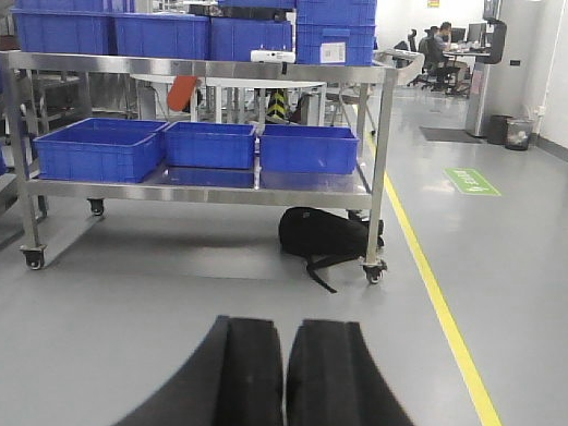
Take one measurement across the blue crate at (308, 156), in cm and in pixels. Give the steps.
Physical span ≈ 20.6 cm
Endpoints: (308, 173), (310, 127)
Span in pixels = √((310 − 308)² + (173 − 127)²) = 46 px
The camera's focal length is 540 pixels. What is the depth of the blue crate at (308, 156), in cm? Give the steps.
Depth = focal length × physical span / span in pixels = 540 × 20.6 / 46 = 241.8 cm
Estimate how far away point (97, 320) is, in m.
1.959
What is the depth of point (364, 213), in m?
2.786
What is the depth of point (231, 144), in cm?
225.2
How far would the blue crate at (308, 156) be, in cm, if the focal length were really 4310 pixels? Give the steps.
Depth = focal length × physical span / span in pixels = 4310 × 20.6 / 46 = 1930.1 cm
